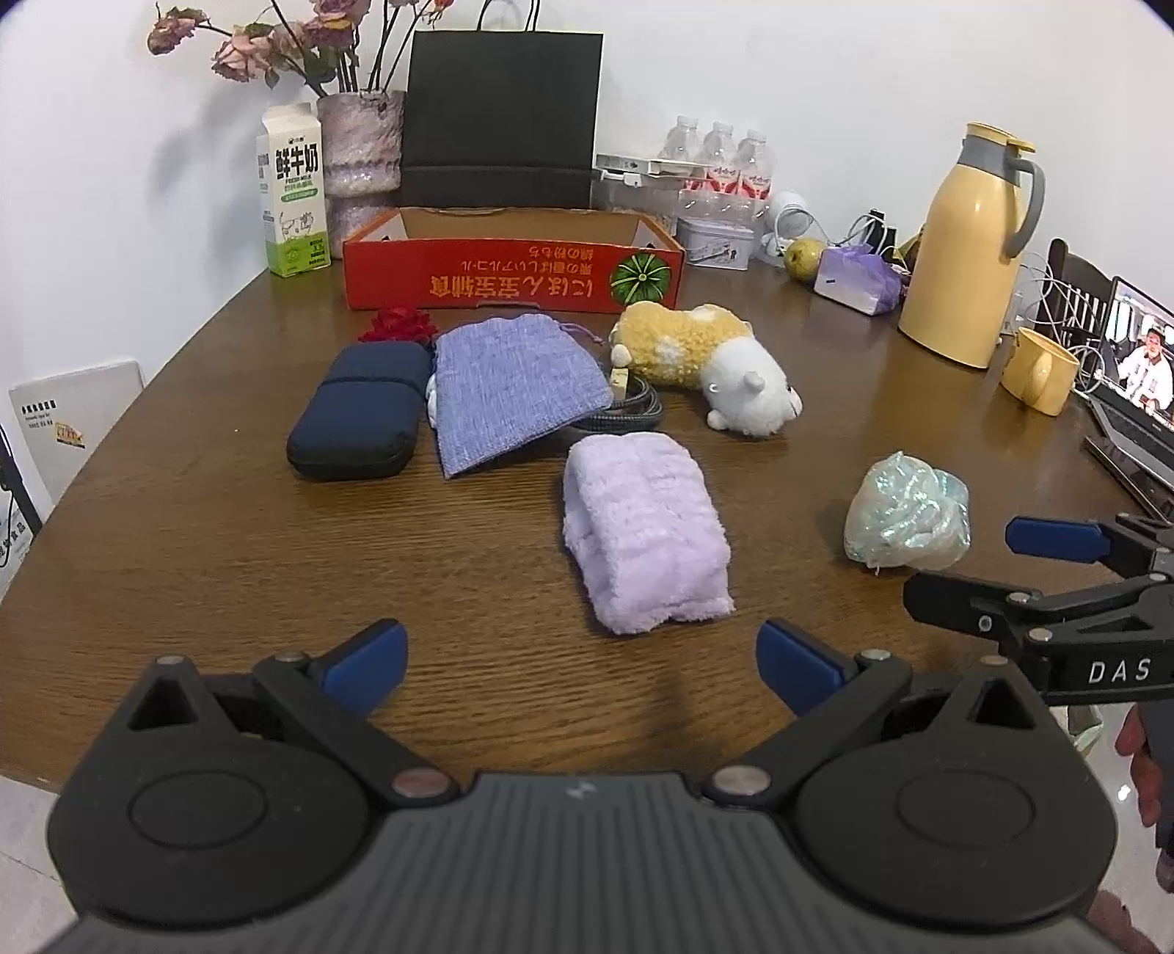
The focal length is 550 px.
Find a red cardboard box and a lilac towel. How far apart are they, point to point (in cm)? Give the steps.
Red cardboard box: pixel (552, 260), depth ≈ 47.4 cm
Lilac towel: pixel (646, 538), depth ≈ 20.6 cm
Offset in the image plane ≈ 23.6 cm
Depth offset = 47.4 − 20.6 = 26.8 cm
Straight-line distance = √(offset in the image plane² + depth offset²) = √(23.6² + 26.8²) = 35.7 cm
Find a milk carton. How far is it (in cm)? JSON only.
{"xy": [291, 144], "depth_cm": 50.4}
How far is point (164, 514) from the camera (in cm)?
24.1
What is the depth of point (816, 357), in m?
0.486
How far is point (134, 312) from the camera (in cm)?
69.6
